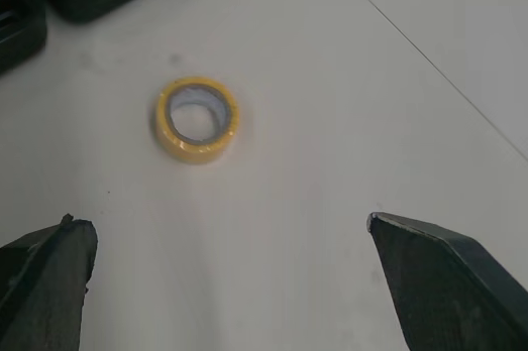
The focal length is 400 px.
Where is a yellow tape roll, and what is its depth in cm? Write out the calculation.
Position in the image: (203, 92)
Edges: (197, 77), (197, 162)
Size in pixels = 162 - 77 = 85 px
Real size: about 4.8 cm
Distance from the camera = focal length * real size / size in pixels = 400 * 4.8 / 85 = 22.6 cm
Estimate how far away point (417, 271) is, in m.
0.079
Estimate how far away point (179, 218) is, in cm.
20.2
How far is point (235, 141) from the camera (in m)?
0.218
